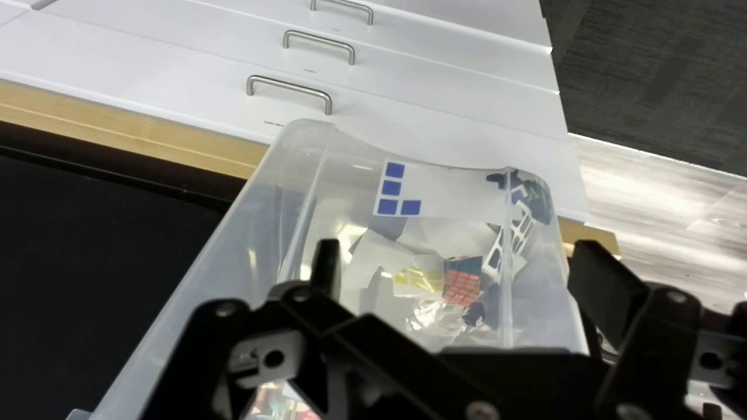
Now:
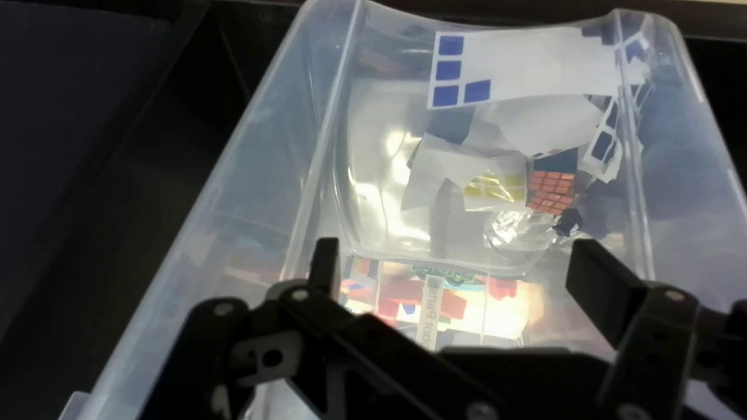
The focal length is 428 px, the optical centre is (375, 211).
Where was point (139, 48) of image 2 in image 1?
[198, 230]
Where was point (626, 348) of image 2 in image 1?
on the gripper
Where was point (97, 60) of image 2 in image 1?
[170, 236]
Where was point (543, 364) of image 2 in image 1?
on the gripper
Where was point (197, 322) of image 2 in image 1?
on the gripper
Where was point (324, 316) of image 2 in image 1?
on the gripper
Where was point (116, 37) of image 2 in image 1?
[182, 219]
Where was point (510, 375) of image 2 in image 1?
on the gripper
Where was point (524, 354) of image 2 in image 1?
on the gripper
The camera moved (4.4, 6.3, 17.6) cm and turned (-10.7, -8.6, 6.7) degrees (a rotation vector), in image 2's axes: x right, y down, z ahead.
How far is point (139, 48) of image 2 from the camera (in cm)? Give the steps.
Same point in image 1: (198, 230)
Lens distortion: small
Corrected for the turn = (198, 230) rotated by (10.7, 8.6, -6.7) degrees = (267, 167)
Disparity in x = 267 - 139 = 128 px
Pixels from centre = 267 - 375 = -108 px
Depth = (focal length * move right - pixels from centre * move ahead) / disparity = (428 * 4.4 - (-108) * 17.6) / 128 = (1883.2 - (-1900.8)) / 128 = 3784 / 128 = 29.6 cm
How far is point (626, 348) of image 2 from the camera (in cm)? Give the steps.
Same point in image 1: it moves with the camera, so can't triangulate
Depth ≈ 9.0 cm
